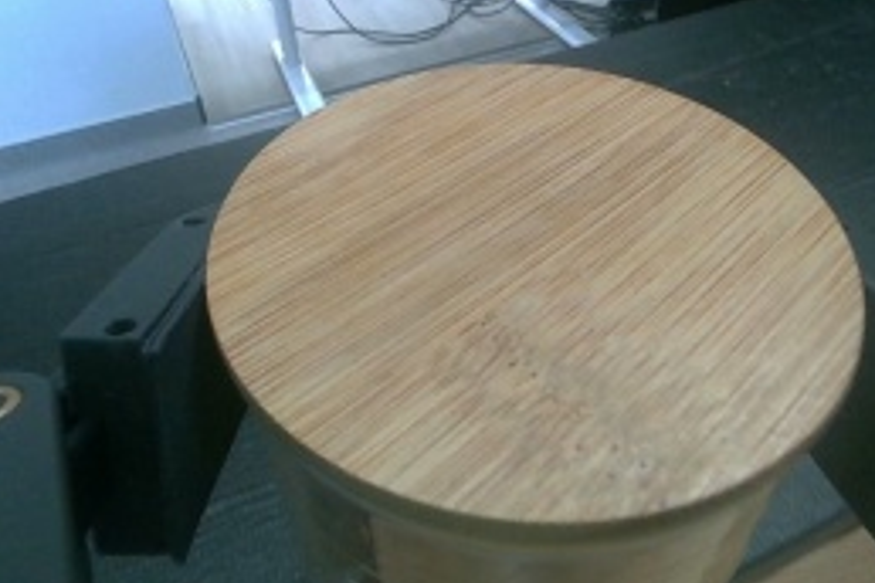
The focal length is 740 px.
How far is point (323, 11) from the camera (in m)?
2.219
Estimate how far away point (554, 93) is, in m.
0.083
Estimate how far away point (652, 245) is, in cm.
6.5
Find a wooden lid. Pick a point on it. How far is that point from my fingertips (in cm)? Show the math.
Where the fingertips would meet: pixel (510, 242), depth ≈ 11.2 cm
Wooden lid: pixel (537, 299), depth ≈ 6.0 cm
Forward = object depth - fingertip depth = 6.0 - 11.2 = -5.2 cm
Right of the fingertips ≈ -0.3 cm
Down from the fingertips ≈ 0.2 cm
Total distance = √(forward² + right² + down²) = √((-5.2)² + (-0.3)² + 0.2²) = 5.2 cm
